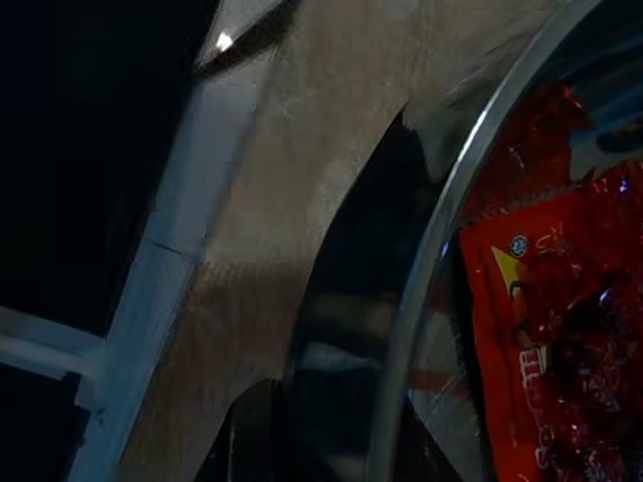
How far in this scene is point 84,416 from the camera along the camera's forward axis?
2.481 ft

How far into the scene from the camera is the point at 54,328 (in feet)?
2.527

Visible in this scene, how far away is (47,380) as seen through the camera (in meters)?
0.752

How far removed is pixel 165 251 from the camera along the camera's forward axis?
84.5 centimetres

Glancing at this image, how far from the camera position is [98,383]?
0.770m

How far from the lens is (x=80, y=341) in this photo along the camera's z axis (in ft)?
2.549

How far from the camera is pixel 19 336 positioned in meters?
0.753
